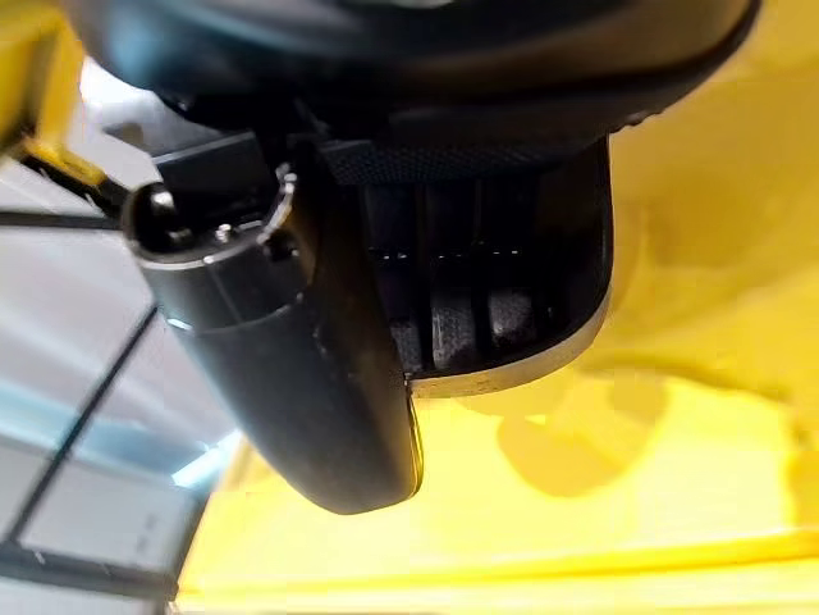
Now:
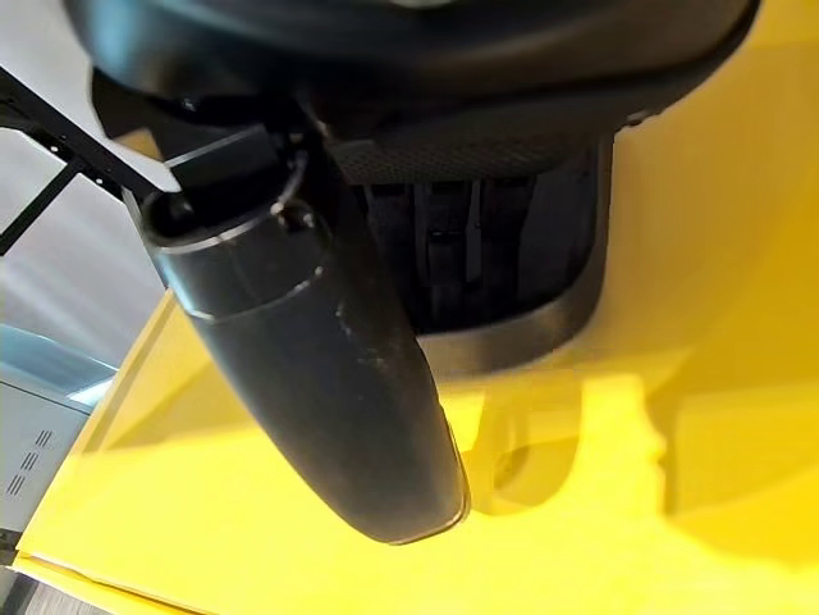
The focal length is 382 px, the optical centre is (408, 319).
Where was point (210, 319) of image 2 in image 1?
on the gripper
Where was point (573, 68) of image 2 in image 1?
on the gripper
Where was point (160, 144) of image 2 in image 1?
on the gripper
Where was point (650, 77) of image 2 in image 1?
on the gripper
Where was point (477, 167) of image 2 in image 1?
on the gripper
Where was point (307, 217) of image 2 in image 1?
on the gripper
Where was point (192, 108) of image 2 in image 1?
on the gripper
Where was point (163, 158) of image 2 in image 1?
on the gripper
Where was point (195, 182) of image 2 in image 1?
on the gripper
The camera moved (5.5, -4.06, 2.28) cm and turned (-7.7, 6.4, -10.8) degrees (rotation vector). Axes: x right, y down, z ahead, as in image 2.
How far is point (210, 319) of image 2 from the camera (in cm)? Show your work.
Same point in image 1: it moves with the camera, so can't triangulate
Depth by eye ≈ 5.7 cm
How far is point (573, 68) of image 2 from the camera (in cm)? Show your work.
Same point in image 1: it moves with the camera, so can't triangulate
Depth by eye ≈ 4.4 cm
